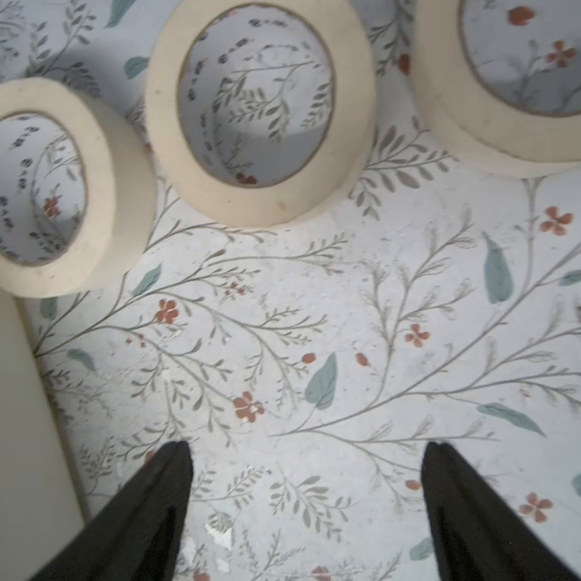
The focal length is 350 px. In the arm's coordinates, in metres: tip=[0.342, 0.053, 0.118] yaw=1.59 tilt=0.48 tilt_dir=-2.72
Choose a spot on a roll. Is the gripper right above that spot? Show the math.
Roll: at (261, 71)
Where the gripper would land: (351, 350)
Gap right in the picture ≈ -0.054 m
Gap up in the picture ≈ 0.151 m
Picture right, in the arm's axes = (cos(yaw), sin(yaw)) = (cos(1.59), sin(1.59)) = (-0.019, 1.000)
Picture up, in the arm's axes = (-sin(yaw), cos(yaw)) = (-1.000, -0.019)
Move = gap right · picture right + gap up · picture up = -0.054 · (-0.019, 1.000) + 0.151 · (-1.000, -0.019) = (-0.150, -0.057) m
Target = tip + move = (0.342, 0.053) + (-0.150, -0.057) = (0.192, -0.004) m
Distance to move = √((-0.150)² + (-0.057)²) = 0.160 m
Lined up (within 0.02 m)? 0.160 ≥ 0.02, so no
